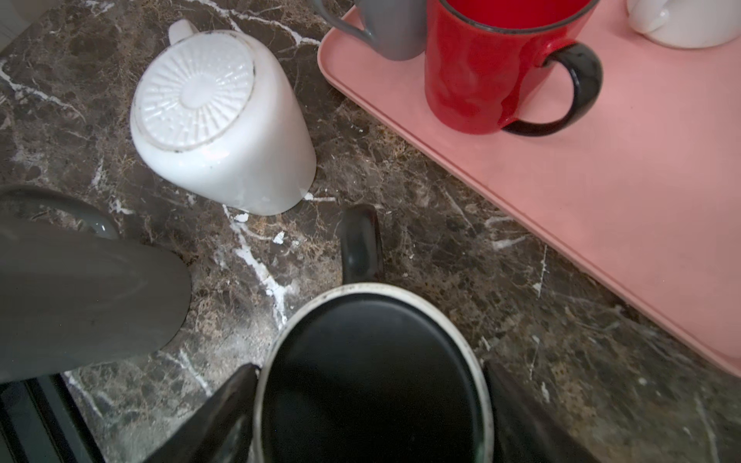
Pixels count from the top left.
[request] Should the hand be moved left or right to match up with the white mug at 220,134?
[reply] Left
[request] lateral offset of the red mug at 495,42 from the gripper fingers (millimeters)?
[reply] Right 61 mm
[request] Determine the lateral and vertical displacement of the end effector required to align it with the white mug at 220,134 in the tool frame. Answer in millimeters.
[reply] Left 77 mm; up 70 mm
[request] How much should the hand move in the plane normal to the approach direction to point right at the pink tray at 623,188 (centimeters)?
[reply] Right 17.8 cm; up 3.1 cm
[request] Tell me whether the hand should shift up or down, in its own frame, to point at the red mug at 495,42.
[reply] Up
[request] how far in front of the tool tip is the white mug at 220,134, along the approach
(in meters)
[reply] 0.074 m
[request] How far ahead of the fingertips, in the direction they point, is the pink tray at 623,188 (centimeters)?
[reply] 11.4 cm
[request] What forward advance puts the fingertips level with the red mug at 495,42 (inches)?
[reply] 3.6 in
